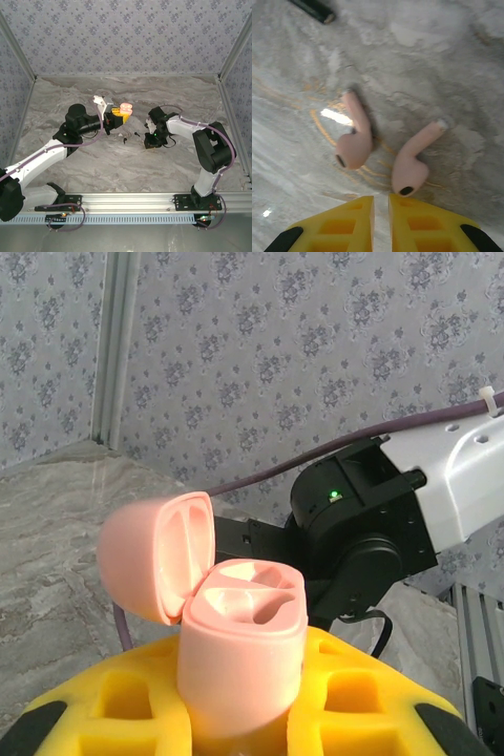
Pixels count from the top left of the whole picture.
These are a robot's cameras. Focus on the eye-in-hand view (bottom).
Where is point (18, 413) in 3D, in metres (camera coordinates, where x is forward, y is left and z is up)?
(0.631, 0.373, 0.143)

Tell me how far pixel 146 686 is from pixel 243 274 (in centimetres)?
69.5

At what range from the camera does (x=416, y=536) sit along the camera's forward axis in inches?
8.01

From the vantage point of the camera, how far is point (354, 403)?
653mm

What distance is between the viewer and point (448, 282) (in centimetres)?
54.9

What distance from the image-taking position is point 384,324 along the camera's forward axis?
23.44 inches

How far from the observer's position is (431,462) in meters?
0.194

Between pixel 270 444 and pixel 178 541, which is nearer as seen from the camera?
pixel 178 541

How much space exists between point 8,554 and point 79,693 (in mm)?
497

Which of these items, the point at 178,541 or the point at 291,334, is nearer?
the point at 178,541

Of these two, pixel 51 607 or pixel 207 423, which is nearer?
pixel 51 607

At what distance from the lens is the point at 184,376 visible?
74.6 cm

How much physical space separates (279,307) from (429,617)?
0.516 metres

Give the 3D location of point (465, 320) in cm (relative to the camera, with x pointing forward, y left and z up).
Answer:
(55.8, -28.1, 24.2)

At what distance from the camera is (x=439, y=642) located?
1.881ft

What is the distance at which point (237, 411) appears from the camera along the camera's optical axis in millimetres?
733

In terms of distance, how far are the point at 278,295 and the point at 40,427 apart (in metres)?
0.451
